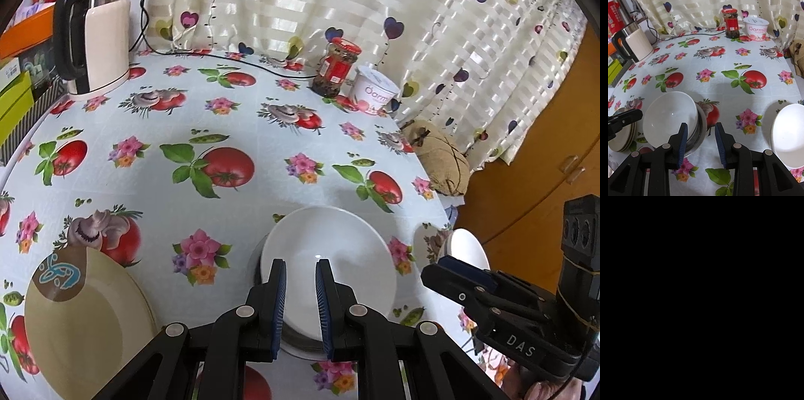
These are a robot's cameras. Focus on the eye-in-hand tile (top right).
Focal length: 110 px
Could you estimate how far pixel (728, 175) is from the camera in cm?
15.3
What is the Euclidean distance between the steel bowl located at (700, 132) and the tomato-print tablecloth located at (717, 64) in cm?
22.6
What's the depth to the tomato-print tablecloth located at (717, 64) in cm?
32.0
